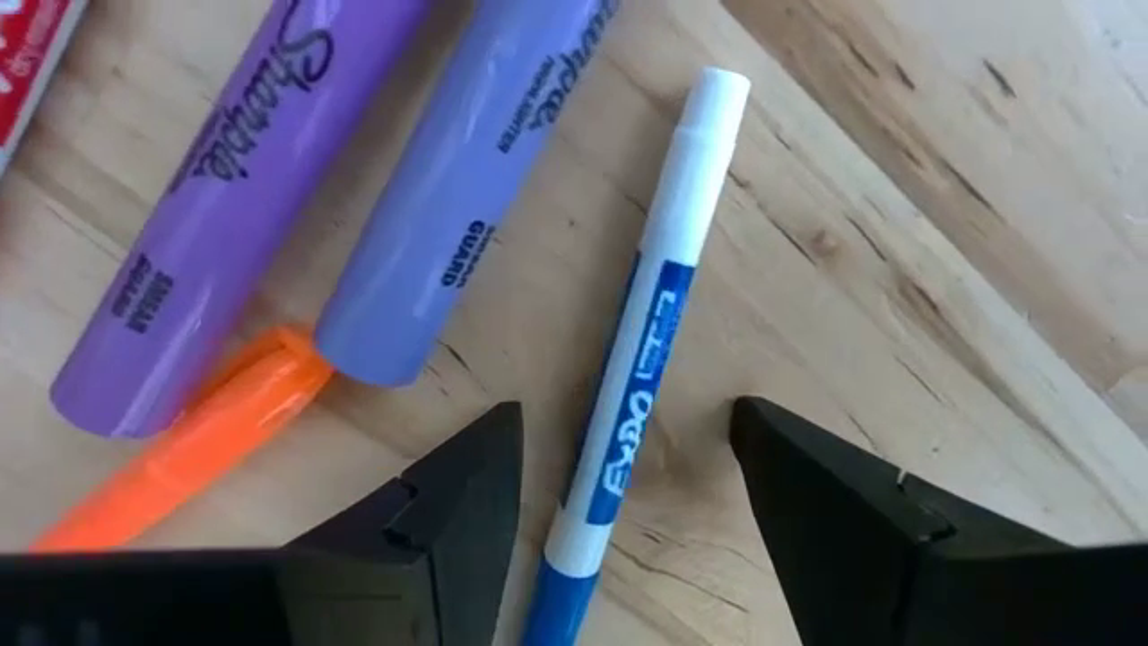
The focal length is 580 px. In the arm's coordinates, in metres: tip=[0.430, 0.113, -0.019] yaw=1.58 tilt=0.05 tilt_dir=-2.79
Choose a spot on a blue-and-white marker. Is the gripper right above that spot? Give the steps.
Blue-and-white marker: pixel (643, 359)
Going straight down, the gripper lands at: (638, 421)
Offset right in the image ≈ -0.002 m
Offset up in the image ≈ 0.019 m
Image right, in the arm's axes = (cos(yaw), sin(yaw)) = (cos(1.58), sin(1.58)) = (-0.009, 1.000)
Image up, in the arm's axes = (-sin(yaw), cos(yaw)) = (-1.000, -0.009)
Move = offset right * image right + offset up * image up = -0.002 * (-0.009, 1.000) + 0.019 * (-1.000, -0.009) = (-0.019, -0.002) m
New position = tip + move = (0.430, 0.113) + (-0.019, -0.002) = (0.411, 0.111) m
Length of the move = sqrt((-0.019)^2 + (-0.002)^2) = 0.019 m
Lined up (within 0.02 m)? 0.019 < 0.02, so yes
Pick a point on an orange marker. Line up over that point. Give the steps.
Orange marker: pixel (191, 447)
Going straight down, the gripper lands at: (638, 421)
Offset right in the image ≈ -0.073 m
Offset up in the image ≈ 0.003 m
Image right, in the arm's axes = (cos(yaw), sin(yaw)) = (cos(1.58), sin(1.58)) = (-0.009, 1.000)
Image up, in the arm's axes = (-sin(yaw), cos(yaw)) = (-1.000, -0.009)
Move = offset right * image right + offset up * image up = -0.073 * (-0.009, 1.000) + 0.003 * (-1.000, -0.009) = (-0.002, -0.073) m
New position = tip + move = (0.430, 0.113) + (-0.002, -0.073) = (0.428, 0.040) m
Length of the move = sqrt((-0.002)^2 + (-0.073)^2) = 0.073 m
Lined up before moving (within 0.02 m)? 0.073 >= 0.02, so no
